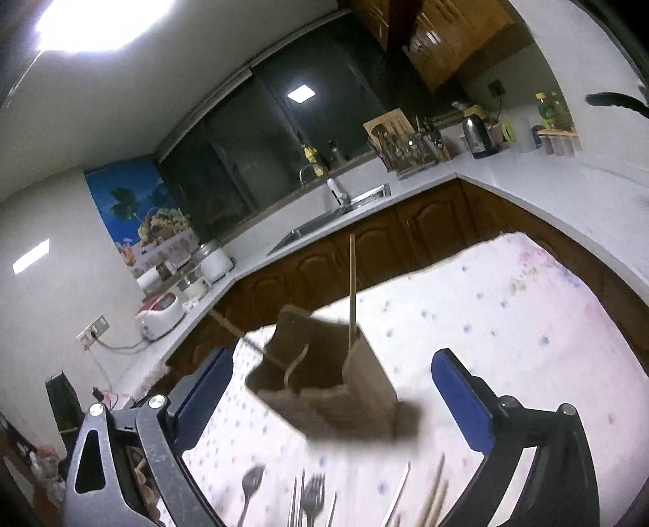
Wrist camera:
* **depth of the spot at (190, 250) (metres):** 1.99
* **depth of the spot at (235, 135) (metres):** 1.67
* **lens-to-spot at (381, 220) distance (metres):** 1.14
